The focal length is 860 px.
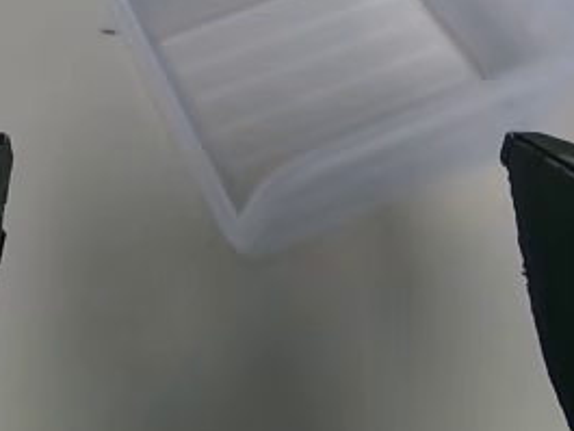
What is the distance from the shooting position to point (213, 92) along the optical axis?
0.775ft

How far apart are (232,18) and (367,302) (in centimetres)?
9.5

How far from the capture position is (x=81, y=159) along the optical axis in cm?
22.7

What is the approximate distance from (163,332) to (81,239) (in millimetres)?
33

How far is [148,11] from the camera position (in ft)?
0.788

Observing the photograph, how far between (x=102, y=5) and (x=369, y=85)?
8.4 centimetres

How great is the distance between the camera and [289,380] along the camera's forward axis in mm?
202

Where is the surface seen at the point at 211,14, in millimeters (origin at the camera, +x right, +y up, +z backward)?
(-23, 60, -250)

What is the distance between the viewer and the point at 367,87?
0.239 metres

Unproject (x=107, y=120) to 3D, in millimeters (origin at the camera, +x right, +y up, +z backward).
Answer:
(-50, 26, -234)

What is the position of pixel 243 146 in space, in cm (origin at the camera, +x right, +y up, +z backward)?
(-1.2, 1.9, -22.8)

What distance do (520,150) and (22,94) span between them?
0.515 feet

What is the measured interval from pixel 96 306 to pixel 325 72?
91 millimetres

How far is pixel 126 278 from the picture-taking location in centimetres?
21.2

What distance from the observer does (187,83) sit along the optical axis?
0.778 ft

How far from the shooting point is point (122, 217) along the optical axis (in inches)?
8.67

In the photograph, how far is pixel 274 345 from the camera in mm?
205

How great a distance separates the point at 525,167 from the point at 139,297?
0.375 ft
